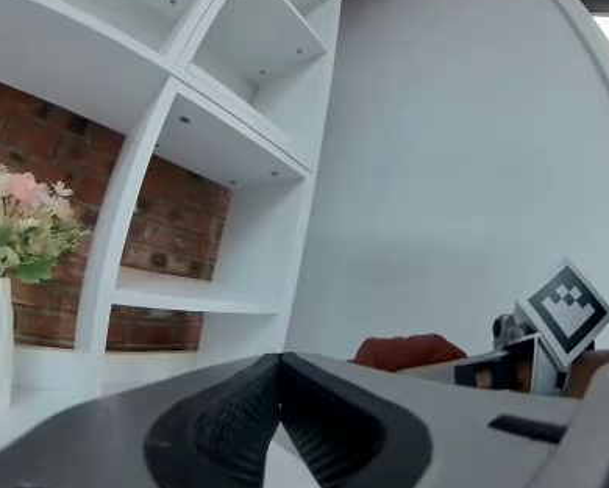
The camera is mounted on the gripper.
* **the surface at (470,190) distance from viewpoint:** 55.3 cm
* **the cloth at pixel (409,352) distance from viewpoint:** 19.8 cm
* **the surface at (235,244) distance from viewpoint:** 50.4 cm
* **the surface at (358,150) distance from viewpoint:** 78.0 cm
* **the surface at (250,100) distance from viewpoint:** 59.4 cm
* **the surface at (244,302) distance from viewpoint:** 34.2 cm
